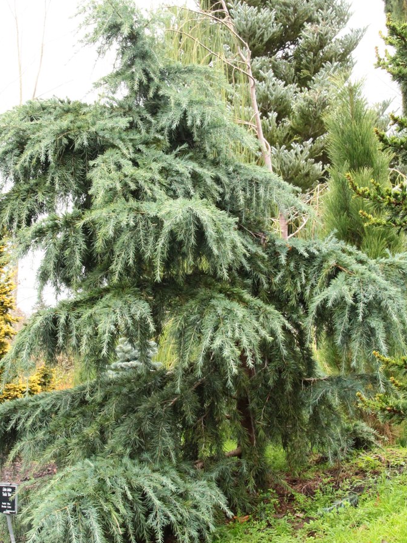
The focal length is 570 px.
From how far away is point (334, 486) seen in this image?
3995 mm

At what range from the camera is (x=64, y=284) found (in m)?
3.62

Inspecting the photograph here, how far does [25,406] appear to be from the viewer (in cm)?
376

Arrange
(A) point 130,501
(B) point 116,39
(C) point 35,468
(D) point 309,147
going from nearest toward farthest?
(A) point 130,501 → (B) point 116,39 → (C) point 35,468 → (D) point 309,147

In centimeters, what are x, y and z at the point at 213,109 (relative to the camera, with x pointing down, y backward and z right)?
(-100, -353, 6)

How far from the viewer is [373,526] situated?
9.80 feet

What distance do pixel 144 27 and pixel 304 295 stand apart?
6.44 ft

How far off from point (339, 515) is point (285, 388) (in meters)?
0.82

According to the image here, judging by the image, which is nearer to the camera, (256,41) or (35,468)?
(35,468)

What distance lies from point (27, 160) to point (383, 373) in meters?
2.59

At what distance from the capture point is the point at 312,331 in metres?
3.51

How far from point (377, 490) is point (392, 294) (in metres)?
1.37

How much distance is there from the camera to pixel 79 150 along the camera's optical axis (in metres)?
3.56

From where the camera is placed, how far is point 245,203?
152 inches

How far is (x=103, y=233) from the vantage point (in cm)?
301

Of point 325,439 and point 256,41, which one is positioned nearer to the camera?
point 325,439

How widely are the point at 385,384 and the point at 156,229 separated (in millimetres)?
1631

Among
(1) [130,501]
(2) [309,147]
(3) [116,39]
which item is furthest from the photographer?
(2) [309,147]

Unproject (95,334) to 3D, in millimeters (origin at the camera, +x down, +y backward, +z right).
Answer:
(345, -3135, -591)

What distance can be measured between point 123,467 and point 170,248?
1.24m

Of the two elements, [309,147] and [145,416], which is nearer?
[145,416]

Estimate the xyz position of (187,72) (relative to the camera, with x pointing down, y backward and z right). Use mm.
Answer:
(-1334, -3869, -105)

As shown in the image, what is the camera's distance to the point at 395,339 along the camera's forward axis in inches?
127
